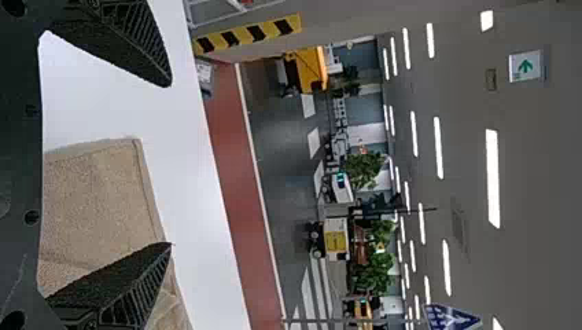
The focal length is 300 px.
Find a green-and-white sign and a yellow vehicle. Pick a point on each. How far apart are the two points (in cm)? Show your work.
Green-and-white sign: at (526, 62), depth ≈ 249.0 cm
Yellow vehicle: at (306, 69), depth ≈ 445.2 cm
Gap across the image ≈ 184.3 cm
Depth gap = 445.2 − 249.0 = 196.2 cm
Straight-line distance = √(gap across the image² + depth gap²) = √(184.3² + 196.2²) = 269.2 cm
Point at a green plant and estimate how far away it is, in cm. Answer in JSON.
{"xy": [363, 162], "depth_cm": 949.4}
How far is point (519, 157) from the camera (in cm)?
308.4
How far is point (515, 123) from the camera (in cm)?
308.6
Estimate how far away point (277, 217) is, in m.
3.86
